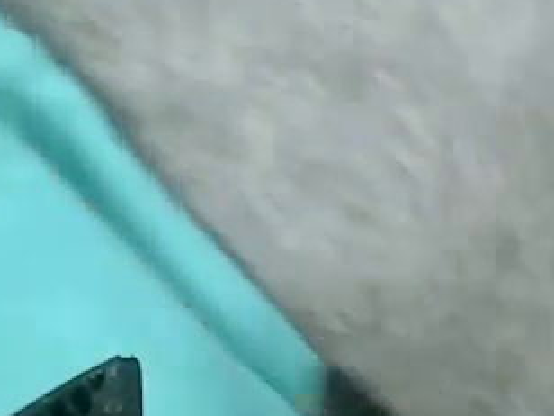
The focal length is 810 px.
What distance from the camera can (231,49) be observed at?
200 mm

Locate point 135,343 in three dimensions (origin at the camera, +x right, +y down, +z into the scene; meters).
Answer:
(-0.034, 0.033, 0.195)

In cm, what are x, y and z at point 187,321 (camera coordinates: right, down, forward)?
(-2.2, 2.8, 19.8)

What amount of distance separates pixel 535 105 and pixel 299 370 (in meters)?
0.092

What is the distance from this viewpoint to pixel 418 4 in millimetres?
212

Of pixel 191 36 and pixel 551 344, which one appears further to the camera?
pixel 551 344

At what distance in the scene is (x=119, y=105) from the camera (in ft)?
0.635

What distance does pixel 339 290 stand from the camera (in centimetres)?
20.8

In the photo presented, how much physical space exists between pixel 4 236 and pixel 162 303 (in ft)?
0.135

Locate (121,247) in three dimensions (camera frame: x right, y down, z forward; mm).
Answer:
(-38, 10, 194)

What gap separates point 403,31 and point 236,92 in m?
0.046

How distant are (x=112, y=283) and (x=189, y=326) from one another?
0.022m

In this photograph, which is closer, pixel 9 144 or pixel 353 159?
pixel 9 144

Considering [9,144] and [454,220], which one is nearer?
[9,144]

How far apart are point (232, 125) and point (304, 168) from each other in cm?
2.1

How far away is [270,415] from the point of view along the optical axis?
20.4cm

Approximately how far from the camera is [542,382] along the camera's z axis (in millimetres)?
223

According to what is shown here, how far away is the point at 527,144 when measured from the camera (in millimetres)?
221

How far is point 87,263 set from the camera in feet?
0.629

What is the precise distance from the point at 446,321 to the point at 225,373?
60 millimetres

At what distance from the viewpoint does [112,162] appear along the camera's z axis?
7.60 inches
